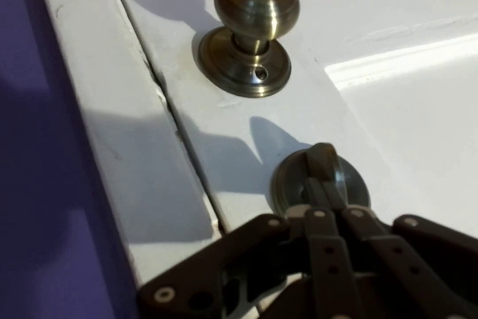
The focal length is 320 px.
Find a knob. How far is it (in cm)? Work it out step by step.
Position in the image: (244, 61)
Endpoints: (203, 38), (285, 50)
Span in the image = √((285 - 203)² + (50 - 38)²) = 83 px
Actual span ≈ 6.1 cm
Distance from the camera = focal length × actual span / span in the image = 320 × 6.1 / 83 = 23.5 cm
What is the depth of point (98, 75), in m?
0.187
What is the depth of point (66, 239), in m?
0.159
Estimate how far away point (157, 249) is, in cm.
14.9
